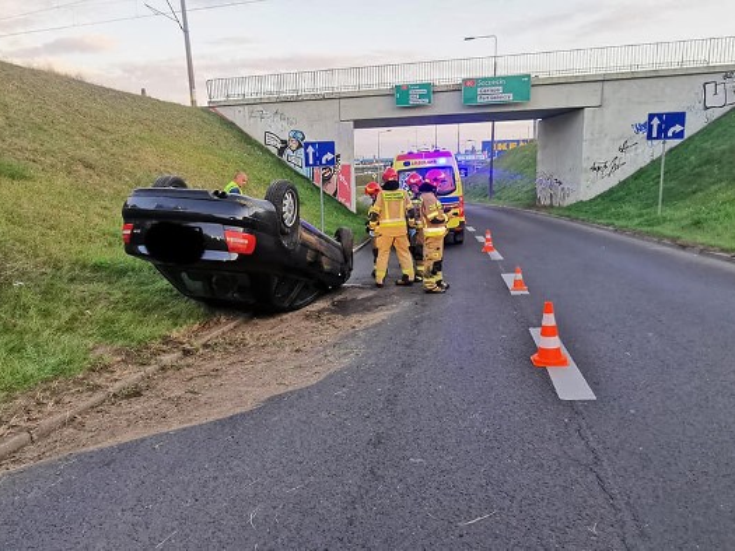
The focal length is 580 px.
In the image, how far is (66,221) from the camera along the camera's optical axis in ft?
29.2

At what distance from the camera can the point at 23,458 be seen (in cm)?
348

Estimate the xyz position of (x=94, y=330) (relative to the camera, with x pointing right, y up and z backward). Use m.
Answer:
(-2.64, -0.54, -5.58)

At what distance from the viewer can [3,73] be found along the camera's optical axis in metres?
18.7

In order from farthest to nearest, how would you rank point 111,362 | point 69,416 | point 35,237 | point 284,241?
point 35,237
point 284,241
point 111,362
point 69,416

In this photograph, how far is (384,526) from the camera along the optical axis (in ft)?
8.58

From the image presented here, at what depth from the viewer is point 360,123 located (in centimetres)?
2990

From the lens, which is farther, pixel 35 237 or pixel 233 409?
pixel 35 237

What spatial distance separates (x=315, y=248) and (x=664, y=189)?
1936cm

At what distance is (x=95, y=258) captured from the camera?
7.75 meters

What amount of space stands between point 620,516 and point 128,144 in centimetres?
1748

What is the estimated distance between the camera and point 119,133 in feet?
59.5

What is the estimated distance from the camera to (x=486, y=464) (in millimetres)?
3145

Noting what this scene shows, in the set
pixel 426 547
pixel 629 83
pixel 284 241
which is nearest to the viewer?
pixel 426 547

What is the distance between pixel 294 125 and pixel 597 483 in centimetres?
2738

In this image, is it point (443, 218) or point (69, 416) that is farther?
point (443, 218)

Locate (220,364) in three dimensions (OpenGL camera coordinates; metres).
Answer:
(-1.35, -0.82, -5.31)

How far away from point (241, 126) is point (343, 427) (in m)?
28.0

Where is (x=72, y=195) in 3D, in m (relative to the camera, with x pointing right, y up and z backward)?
(-5.37, 1.46, -10.46)

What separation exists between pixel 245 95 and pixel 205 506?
29.4 m

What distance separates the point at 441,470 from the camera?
10.2 ft

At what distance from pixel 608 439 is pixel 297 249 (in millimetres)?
3959

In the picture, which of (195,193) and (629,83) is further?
(629,83)
